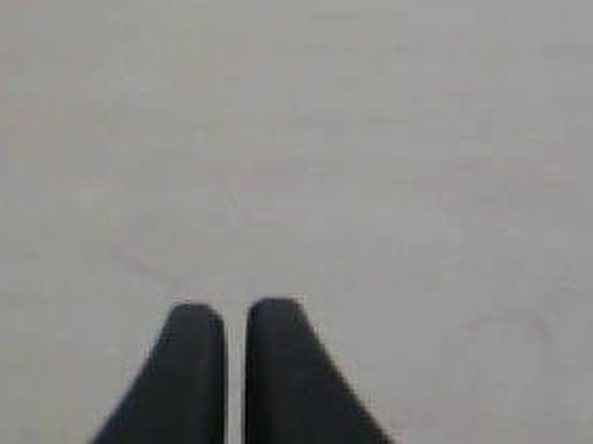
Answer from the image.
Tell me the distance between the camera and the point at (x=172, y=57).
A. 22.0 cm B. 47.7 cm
B
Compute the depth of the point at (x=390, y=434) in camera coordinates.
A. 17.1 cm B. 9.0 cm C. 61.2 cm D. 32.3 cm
D
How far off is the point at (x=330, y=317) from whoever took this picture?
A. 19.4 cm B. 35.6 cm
B
